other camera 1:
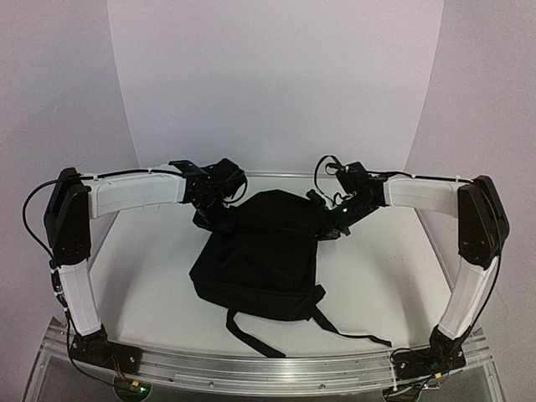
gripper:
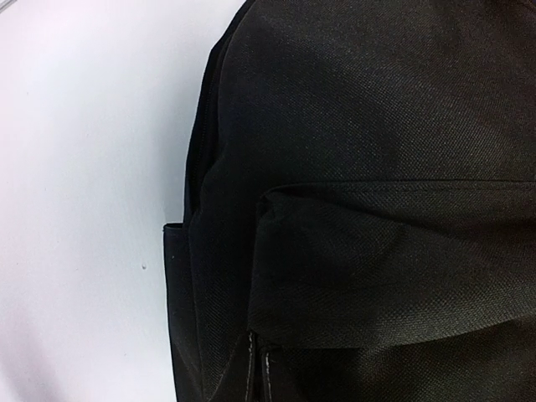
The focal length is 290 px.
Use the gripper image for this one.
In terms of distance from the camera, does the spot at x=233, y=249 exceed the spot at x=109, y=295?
nope
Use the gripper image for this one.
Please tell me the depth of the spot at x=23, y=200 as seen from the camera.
roughly 21.4 cm
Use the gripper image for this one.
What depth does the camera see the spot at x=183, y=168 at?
roughly 20.7 cm
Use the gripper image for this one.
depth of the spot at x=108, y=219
roughly 20.9 cm
